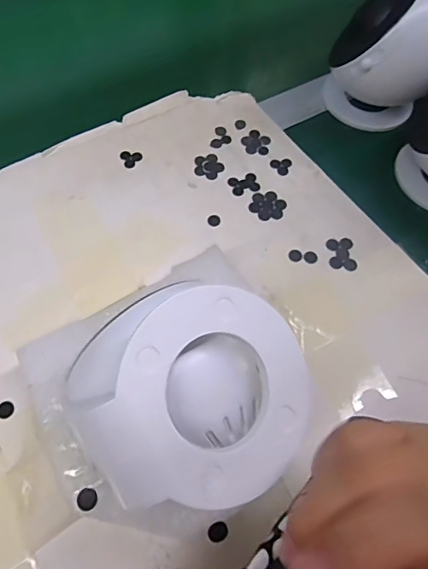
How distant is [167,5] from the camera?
3.666ft

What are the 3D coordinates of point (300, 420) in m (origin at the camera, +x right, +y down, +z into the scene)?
(0.037, 0.057, 0.226)

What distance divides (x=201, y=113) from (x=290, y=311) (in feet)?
0.675

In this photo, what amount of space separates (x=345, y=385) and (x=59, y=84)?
1218 mm

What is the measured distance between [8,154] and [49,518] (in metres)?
1.261

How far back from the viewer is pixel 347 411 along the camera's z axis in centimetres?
33.3

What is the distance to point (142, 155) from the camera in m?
0.414

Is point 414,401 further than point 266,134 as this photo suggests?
No

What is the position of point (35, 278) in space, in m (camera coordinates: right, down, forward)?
(-0.132, -0.006, 0.356)

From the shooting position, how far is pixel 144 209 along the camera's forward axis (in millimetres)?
392

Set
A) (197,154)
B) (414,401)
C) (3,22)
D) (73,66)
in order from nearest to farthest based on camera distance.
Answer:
(414,401) → (197,154) → (3,22) → (73,66)

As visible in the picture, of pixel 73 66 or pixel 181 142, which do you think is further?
pixel 73 66

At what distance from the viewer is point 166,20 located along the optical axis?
1151 mm

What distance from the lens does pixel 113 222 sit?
15.12 inches

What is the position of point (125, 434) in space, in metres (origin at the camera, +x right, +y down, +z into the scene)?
(-0.035, 0.057, 0.199)

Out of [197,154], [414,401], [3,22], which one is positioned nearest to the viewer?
[414,401]

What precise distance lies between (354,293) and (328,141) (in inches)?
7.06

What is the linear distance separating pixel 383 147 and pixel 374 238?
0.341 feet

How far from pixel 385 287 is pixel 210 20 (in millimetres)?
1010

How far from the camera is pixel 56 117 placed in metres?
1.313

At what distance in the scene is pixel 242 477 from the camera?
0.213m

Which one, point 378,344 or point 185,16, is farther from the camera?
point 185,16

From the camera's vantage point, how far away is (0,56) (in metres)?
1.162
